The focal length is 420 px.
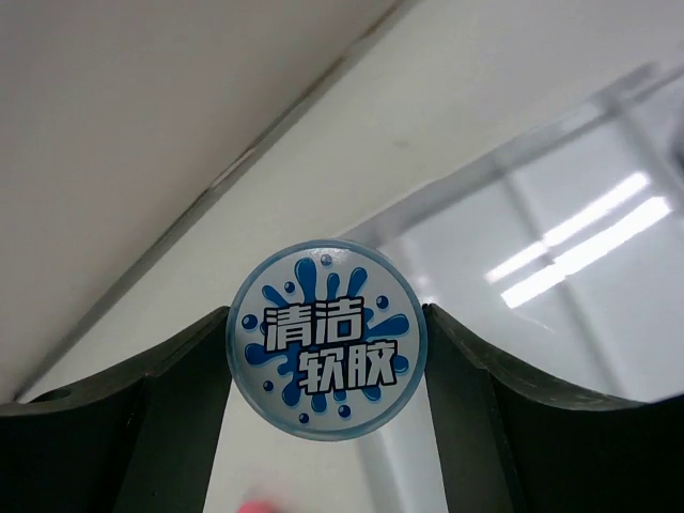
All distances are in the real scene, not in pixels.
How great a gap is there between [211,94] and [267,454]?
364mm

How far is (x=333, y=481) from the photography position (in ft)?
1.156

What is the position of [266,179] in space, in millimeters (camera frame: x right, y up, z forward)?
(-86, 90, 472)

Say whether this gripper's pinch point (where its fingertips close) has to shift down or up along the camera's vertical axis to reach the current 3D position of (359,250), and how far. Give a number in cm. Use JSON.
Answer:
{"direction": "up", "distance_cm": 2.2}

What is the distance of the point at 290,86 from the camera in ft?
1.527

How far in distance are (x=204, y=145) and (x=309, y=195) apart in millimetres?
153

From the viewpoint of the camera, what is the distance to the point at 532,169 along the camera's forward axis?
30.4 cm

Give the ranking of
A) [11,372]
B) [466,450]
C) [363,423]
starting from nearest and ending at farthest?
[466,450] → [363,423] → [11,372]

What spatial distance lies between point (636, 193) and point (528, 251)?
7.4 cm

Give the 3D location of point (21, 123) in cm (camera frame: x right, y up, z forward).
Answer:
(-29.3, 12.4, 38.0)

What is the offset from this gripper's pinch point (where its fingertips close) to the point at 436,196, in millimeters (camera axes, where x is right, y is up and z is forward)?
(75, 67, 172)

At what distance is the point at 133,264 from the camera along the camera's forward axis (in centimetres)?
59.7

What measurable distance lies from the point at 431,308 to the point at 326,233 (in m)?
0.277

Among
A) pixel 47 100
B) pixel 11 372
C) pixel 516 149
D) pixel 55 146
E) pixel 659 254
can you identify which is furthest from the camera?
pixel 11 372

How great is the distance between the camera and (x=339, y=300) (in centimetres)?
13.5

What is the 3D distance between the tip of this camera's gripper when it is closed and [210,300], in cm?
36.8

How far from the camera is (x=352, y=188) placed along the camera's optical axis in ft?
1.313

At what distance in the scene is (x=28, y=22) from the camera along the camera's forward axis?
32.4 cm

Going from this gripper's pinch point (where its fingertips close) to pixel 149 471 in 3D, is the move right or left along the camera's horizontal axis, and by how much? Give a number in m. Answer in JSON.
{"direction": "left", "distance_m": 0.032}

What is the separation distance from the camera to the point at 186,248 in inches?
20.88

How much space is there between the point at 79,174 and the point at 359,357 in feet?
1.461

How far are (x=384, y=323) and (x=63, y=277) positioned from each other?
58.0 centimetres

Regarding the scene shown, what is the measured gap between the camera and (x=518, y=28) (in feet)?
1.107

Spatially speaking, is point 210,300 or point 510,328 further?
point 210,300

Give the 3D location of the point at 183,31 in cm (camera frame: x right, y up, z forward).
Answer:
(-14.4, 20.5, 37.5)

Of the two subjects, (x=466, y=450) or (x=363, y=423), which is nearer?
(x=466, y=450)

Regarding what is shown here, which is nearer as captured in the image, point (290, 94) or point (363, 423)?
point (363, 423)
